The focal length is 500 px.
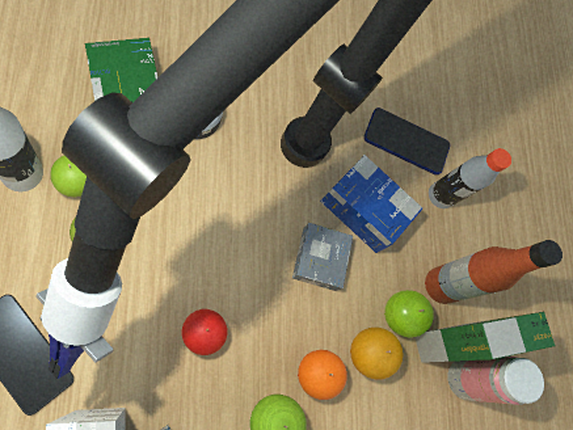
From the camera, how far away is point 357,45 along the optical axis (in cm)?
59.3

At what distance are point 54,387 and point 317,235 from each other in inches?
16.73

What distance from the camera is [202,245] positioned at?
0.747 m

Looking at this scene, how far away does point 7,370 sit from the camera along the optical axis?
0.621 m

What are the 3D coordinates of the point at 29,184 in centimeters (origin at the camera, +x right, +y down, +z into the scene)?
(-36.6, -4.4, 68.9)

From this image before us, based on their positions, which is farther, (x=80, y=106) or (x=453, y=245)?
(x=453, y=245)

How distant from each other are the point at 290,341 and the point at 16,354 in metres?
0.377

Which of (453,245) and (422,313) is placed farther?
(453,245)

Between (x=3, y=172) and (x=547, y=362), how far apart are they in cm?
86.2

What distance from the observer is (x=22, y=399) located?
616mm

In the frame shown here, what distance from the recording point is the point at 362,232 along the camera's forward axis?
31.39 inches

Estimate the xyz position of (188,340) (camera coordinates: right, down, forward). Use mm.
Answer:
(-131, 167, 657)

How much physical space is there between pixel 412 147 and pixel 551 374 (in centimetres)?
42.4

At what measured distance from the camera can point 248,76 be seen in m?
0.329

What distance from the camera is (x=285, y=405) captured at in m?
0.647

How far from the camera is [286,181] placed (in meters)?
0.814
